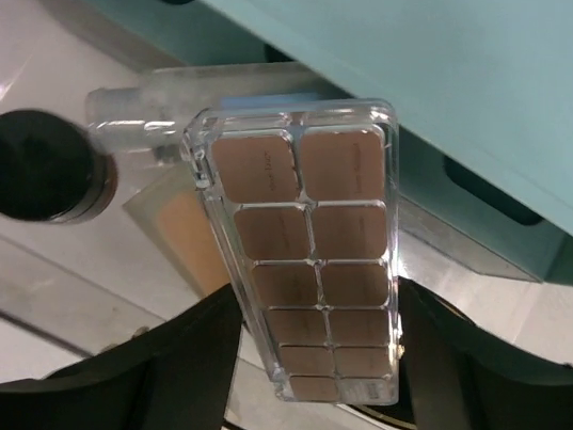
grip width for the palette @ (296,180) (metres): 0.049
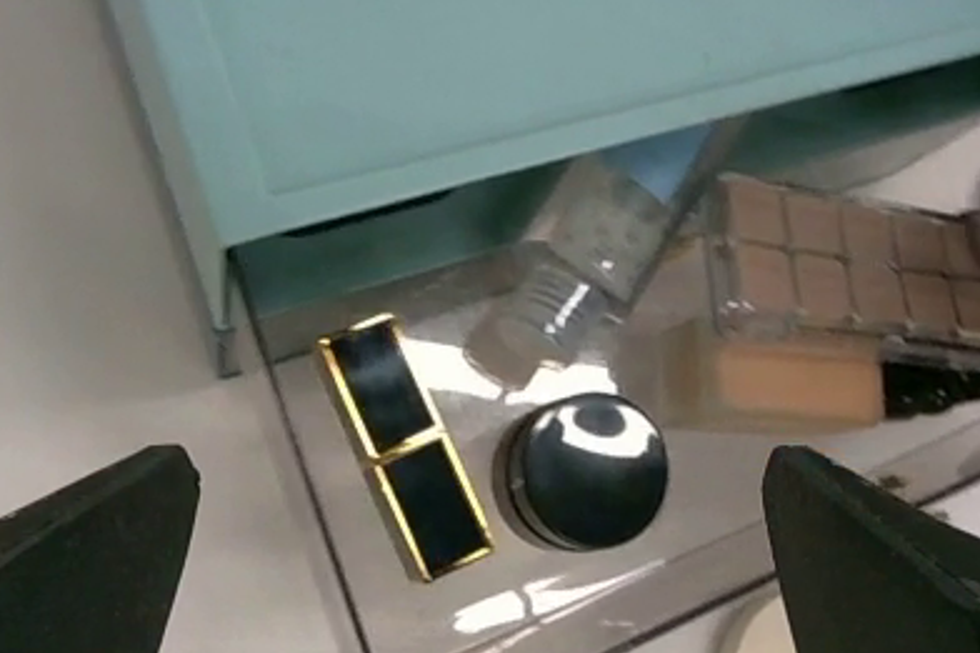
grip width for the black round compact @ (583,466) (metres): 0.048
